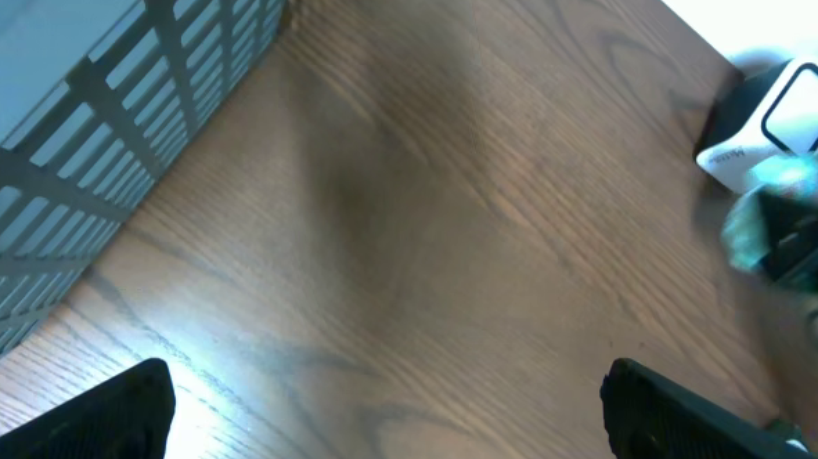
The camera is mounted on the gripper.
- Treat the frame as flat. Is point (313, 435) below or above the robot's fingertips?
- In the frame, point (313, 435) is below the robot's fingertips.
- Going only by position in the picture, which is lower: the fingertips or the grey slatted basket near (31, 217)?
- The fingertips are lower in the picture.
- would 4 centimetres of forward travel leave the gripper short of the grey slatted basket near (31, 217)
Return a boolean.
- True
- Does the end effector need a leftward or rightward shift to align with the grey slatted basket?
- The answer is left.
